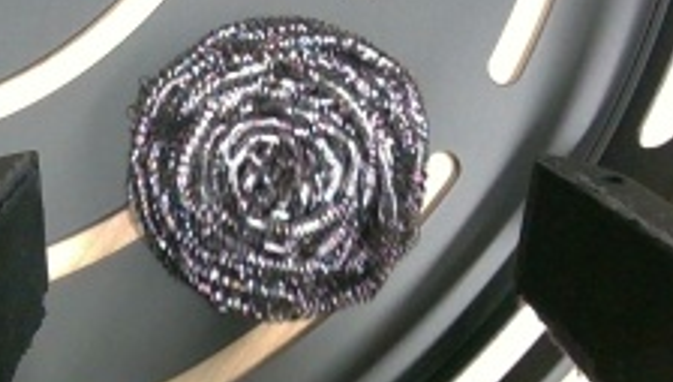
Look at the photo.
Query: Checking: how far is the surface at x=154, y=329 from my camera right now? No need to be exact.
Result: 6 in
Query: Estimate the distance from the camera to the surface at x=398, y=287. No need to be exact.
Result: 6 in
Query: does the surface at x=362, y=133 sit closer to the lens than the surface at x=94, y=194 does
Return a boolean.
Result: True
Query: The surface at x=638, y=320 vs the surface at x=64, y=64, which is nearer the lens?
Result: The surface at x=638, y=320
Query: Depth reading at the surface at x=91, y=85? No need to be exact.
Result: 6 in
